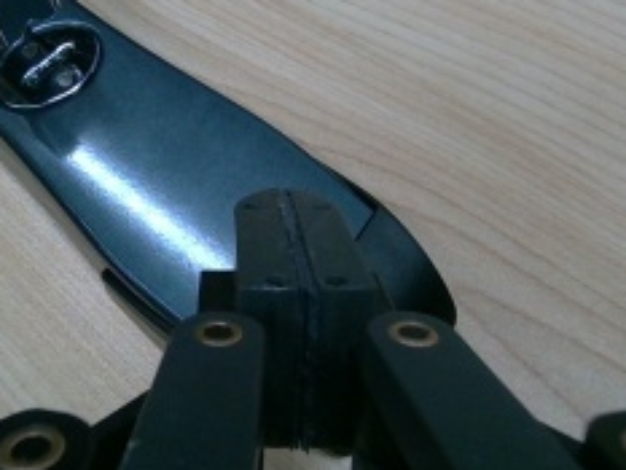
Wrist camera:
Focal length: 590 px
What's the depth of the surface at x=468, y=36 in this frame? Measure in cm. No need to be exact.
Depth: 16 cm.
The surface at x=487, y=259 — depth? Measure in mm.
Its depth is about 135 mm.
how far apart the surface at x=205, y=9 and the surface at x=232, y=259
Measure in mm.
They're about 96 mm apart.
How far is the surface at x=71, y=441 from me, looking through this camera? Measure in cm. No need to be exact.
The camera is 5 cm from the surface at x=71, y=441.
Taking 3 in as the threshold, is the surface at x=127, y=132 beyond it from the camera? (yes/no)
yes
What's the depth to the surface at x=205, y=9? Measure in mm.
163 mm or so.
